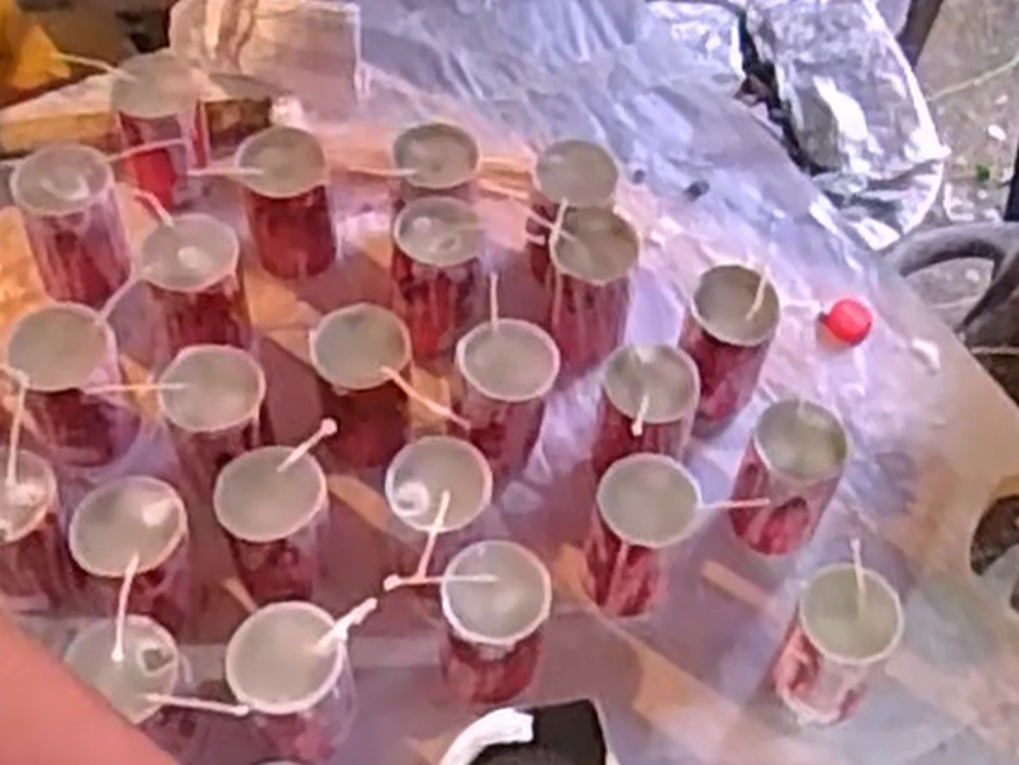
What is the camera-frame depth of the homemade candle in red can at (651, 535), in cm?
73.2
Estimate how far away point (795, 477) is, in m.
0.739
